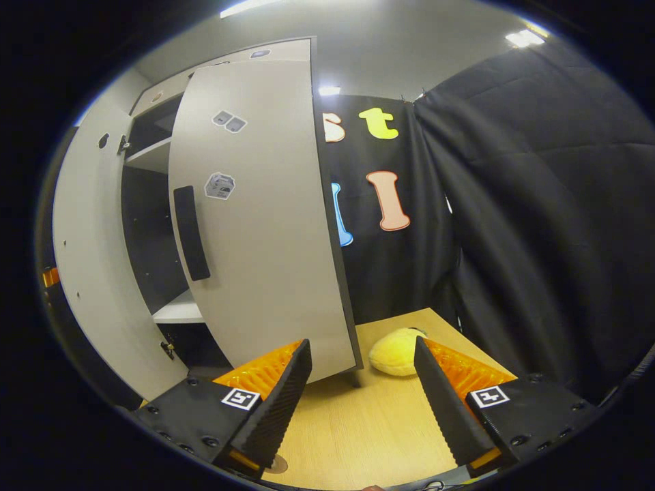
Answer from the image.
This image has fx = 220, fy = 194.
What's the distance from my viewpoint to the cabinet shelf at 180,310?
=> The cabinet shelf at 180,310 is at a depth of 41.1cm.
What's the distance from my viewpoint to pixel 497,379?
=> Pixel 497,379 is at a depth of 6.2cm.
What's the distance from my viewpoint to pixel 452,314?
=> Pixel 452,314 is at a depth of 93.3cm.
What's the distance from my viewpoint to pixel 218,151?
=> Pixel 218,151 is at a depth of 28.9cm.
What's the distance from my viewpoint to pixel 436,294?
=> Pixel 436,294 is at a depth of 94.7cm.
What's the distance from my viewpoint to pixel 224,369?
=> Pixel 224,369 is at a depth of 42.4cm.
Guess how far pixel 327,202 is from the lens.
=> Measured from the camera, pixel 327,202 is 35.5cm away.
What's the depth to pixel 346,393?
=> Pixel 346,393 has a depth from the camera of 45.4cm.
